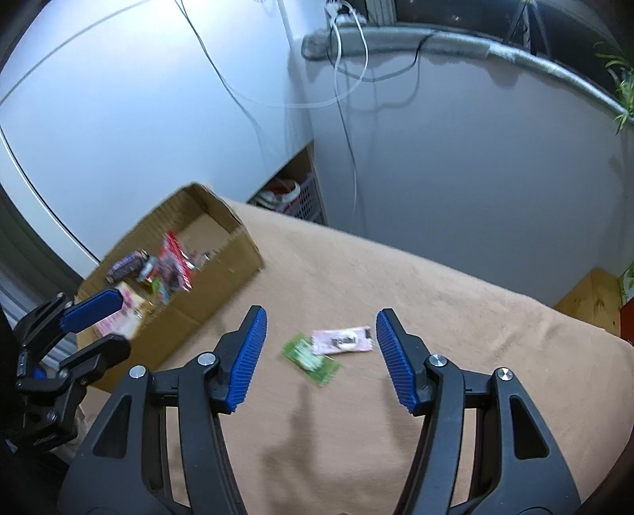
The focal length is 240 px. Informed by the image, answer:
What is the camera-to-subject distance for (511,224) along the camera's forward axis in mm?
492

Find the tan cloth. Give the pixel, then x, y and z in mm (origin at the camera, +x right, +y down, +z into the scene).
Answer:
(436,317), at (104, 59, 193)

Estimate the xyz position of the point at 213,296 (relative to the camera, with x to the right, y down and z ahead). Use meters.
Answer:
(-0.103, 0.046, 0.222)

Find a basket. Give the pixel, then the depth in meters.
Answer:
(293, 197), 0.718 meters

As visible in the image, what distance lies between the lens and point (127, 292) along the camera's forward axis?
0.23 metres

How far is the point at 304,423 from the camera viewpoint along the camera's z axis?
16.0 cm

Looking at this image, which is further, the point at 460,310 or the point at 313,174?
the point at 313,174

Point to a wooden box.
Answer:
(590, 293)

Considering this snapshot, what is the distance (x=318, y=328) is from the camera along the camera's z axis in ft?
0.69

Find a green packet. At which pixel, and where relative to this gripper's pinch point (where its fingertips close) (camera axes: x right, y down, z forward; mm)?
(311, 358), offset (-7, 53, 60)

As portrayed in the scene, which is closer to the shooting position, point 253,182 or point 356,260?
point 356,260

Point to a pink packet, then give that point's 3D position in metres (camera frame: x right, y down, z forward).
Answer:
(342, 339), at (0.020, 0.074, 0.194)

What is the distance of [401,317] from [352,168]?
579 mm

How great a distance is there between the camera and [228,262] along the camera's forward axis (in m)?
0.22

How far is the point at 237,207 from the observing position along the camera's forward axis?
335 mm

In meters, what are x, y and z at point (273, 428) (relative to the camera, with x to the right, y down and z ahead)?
(-0.037, 0.147, 0.160)

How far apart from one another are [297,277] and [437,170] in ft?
1.59

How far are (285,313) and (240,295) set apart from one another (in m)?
0.06

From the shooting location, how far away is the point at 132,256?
25.2 centimetres

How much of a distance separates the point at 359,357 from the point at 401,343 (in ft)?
0.37

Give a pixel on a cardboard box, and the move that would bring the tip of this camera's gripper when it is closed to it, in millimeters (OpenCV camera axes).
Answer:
(222, 293), offset (-98, 7, 101)

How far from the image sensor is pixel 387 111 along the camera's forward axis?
0.49 metres
